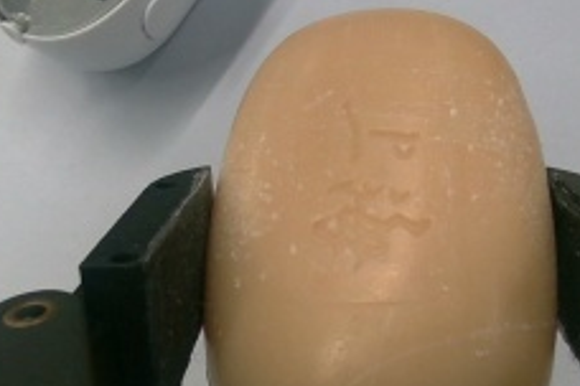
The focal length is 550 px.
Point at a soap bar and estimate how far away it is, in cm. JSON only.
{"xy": [380, 321], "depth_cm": 7.9}
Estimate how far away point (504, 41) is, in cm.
23.0
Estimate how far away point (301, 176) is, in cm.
9.0
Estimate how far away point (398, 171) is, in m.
0.087
